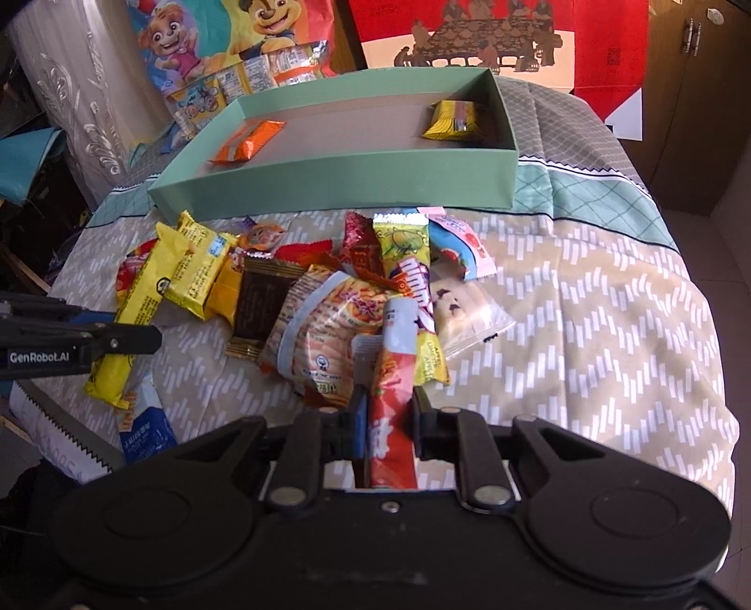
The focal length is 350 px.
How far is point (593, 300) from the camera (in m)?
0.224
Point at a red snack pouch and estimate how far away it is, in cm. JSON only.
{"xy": [392, 423], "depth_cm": 11.3}
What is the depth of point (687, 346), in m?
0.189
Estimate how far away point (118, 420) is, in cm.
21.0
